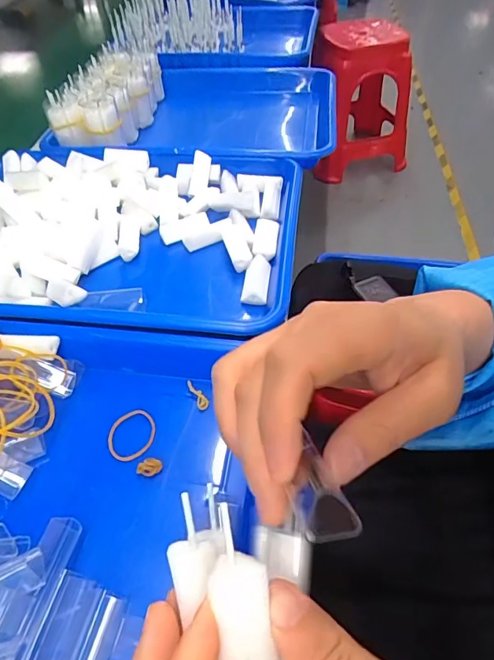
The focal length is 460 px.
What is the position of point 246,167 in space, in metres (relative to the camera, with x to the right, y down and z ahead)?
(0.000, -0.173, 0.491)

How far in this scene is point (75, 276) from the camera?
39.0 cm

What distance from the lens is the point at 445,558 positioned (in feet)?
0.962

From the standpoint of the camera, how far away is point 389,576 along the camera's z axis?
298 mm

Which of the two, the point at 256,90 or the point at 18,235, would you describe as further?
the point at 256,90

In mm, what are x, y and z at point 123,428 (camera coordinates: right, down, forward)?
(-80, 64, 299)

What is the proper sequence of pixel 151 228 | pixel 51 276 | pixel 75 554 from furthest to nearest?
pixel 151 228, pixel 51 276, pixel 75 554

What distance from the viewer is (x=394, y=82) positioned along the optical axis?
1.766 meters

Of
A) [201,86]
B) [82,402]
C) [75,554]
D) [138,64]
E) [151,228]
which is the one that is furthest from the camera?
[201,86]

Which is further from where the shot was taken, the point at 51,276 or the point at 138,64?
the point at 138,64

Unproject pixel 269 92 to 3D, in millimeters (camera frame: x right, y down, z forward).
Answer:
(32, -339, 656)

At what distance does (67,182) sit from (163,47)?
453mm

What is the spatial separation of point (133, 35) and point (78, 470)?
760 mm

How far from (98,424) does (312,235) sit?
5.530 feet

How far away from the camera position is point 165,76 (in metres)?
0.660

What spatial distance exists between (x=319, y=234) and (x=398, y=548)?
1.689 meters

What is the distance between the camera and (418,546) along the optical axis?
30.2 cm

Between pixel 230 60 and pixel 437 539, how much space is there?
0.700 m

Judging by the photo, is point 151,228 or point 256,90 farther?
point 256,90

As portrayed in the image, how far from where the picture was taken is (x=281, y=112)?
660 mm

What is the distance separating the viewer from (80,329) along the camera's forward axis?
32.7 centimetres

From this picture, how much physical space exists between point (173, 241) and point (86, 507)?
0.800 feet

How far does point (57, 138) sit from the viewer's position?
51.5cm
